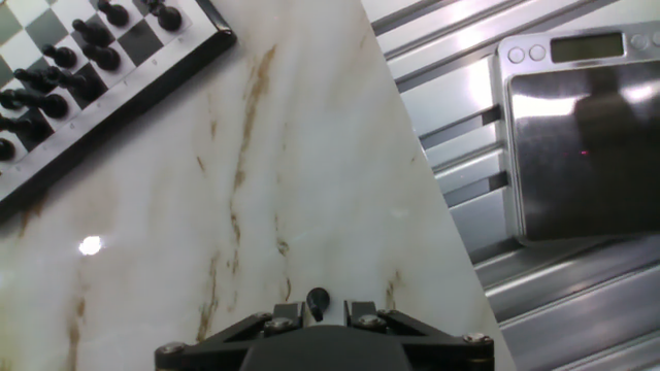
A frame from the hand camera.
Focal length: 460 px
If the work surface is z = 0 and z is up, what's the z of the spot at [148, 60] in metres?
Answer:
Its height is 0.016 m.
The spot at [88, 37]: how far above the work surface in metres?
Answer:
Its height is 0.019 m.
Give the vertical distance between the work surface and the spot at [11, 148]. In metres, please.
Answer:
Its height is 0.016 m.
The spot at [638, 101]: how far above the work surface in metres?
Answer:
Its height is 0.015 m.
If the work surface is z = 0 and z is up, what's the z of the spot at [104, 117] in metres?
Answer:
Its height is 0.015 m.
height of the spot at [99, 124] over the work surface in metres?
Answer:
It's 0.015 m up.
